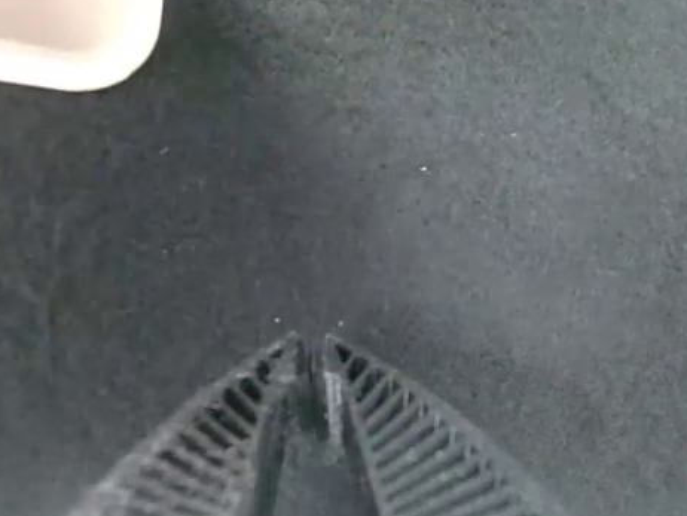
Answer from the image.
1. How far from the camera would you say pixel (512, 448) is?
approximately 0.161 m
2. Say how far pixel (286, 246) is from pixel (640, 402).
approximately 0.096 m
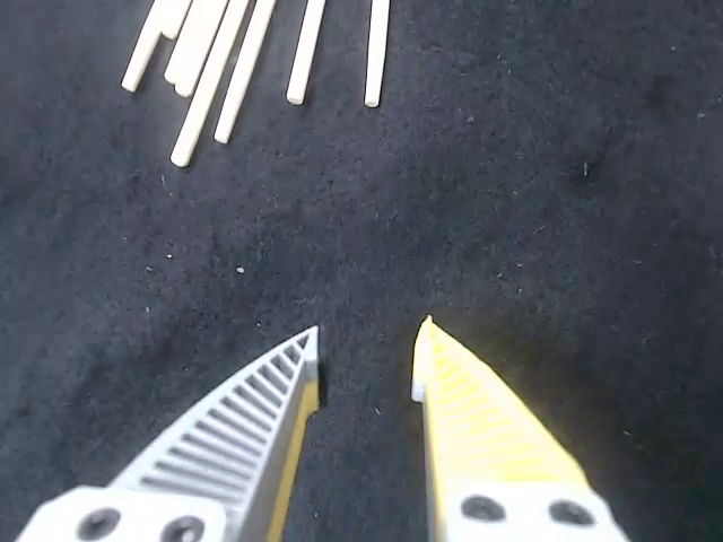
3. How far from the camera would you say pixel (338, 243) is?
approximately 0.167 m
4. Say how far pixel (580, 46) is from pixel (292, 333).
approximately 0.134 m
